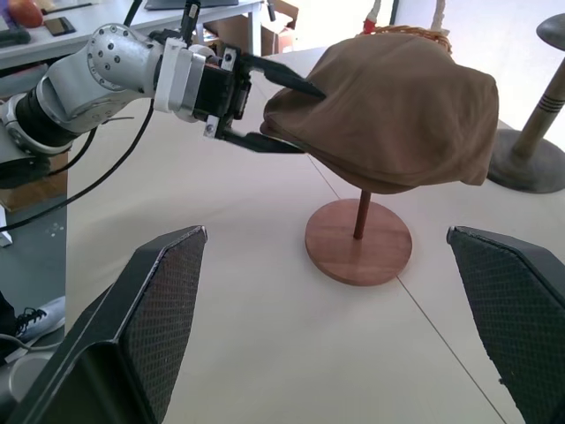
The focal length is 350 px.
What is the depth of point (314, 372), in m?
0.34
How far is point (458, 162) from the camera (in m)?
0.28
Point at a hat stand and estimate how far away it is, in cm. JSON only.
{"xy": [357, 240], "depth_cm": 44.3}
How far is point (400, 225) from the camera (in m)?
0.46
